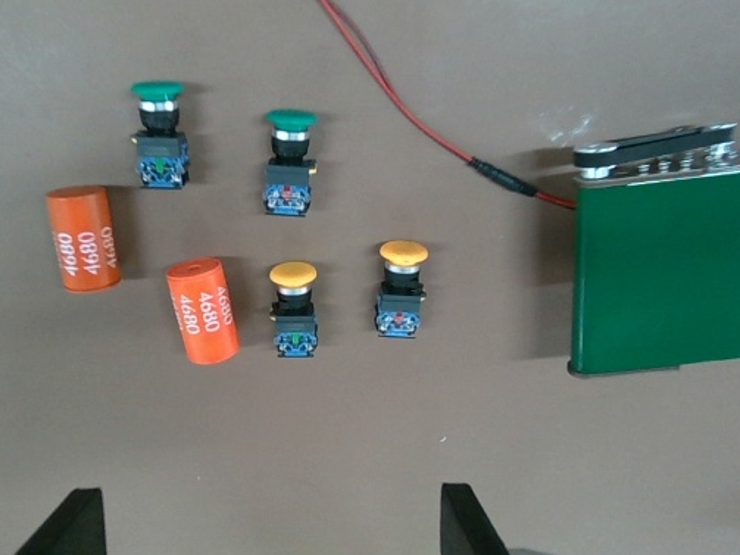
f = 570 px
To get the green-capped button seen at (152, 92) sliding away from the yellow button seen at (403, 253), which side of it do I hit, left or right, camera view?
Right.
If someone blew on the orange cylinder seen at (197, 284) from the side facing away from the middle of the photo, which way would it drift in the image, left or right?
Right.
From the camera's view, which side of the yellow button seen at (403, 253) should you push, left or right, to slide it toward the green-capped button seen at (152, 92)?
Right.
